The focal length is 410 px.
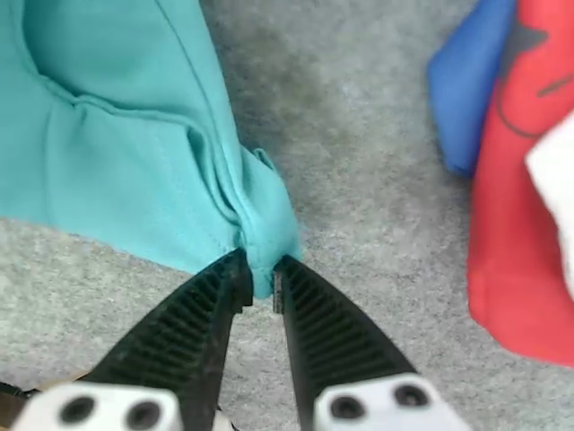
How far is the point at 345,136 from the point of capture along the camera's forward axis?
0.140 metres

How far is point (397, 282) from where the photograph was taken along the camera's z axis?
0.170 m

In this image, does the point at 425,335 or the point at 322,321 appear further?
the point at 425,335

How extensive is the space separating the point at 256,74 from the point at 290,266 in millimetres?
62

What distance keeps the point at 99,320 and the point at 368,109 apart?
15.4 centimetres

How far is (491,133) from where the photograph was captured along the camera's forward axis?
10.7 centimetres

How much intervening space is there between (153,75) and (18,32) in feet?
0.147

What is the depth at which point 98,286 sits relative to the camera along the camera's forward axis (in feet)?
0.597

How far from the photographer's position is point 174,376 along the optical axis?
3.31 inches

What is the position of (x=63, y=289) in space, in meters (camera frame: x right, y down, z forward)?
(-0.098, 0.035, 0.184)

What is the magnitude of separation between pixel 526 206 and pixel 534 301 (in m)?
0.036

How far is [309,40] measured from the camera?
126mm

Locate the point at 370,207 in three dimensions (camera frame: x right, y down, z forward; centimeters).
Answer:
(3.4, -0.2, 15.3)

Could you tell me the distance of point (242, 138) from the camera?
14.3 centimetres

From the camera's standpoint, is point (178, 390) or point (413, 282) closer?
point (178, 390)

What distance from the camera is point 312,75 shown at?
0.430 ft

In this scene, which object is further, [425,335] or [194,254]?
[425,335]
